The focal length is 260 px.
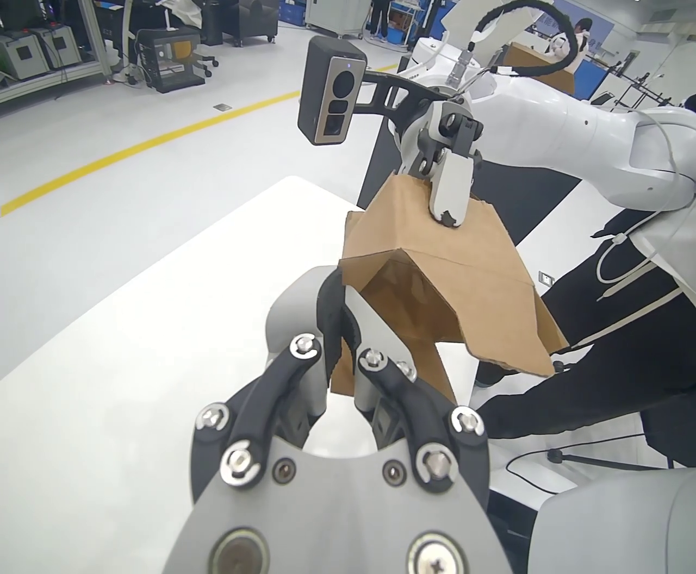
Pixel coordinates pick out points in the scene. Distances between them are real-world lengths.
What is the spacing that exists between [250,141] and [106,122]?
3.399ft

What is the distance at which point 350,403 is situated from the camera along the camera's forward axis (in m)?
0.394

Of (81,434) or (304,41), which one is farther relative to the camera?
(304,41)

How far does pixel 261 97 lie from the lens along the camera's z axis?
2446 mm

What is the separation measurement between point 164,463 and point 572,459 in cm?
149.1

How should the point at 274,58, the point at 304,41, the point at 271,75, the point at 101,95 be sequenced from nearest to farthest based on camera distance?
the point at 101,95 → the point at 271,75 → the point at 274,58 → the point at 304,41

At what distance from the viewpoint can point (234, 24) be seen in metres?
3.019

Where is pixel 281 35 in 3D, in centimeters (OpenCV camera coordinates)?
(-94.7, -416.1, 398.0)

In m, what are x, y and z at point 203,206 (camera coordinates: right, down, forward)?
(-0.787, -0.485, 1.483)

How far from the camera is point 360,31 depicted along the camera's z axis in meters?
4.720

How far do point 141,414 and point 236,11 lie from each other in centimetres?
451.0

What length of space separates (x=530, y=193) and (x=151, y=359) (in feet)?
3.929

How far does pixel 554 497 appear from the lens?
323 millimetres

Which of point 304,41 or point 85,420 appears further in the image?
point 304,41

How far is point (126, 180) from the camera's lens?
146.5 cm

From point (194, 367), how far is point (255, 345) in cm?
9.3

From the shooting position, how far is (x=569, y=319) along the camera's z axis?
1.967 feet

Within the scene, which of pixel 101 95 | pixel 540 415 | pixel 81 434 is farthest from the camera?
pixel 101 95

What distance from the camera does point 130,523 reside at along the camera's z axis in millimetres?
268

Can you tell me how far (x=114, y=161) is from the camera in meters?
1.540

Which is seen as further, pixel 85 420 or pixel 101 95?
pixel 101 95

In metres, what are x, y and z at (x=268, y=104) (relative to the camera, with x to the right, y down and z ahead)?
(-0.671, -1.758, 2.383)

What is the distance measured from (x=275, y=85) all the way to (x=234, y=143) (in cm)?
136.0
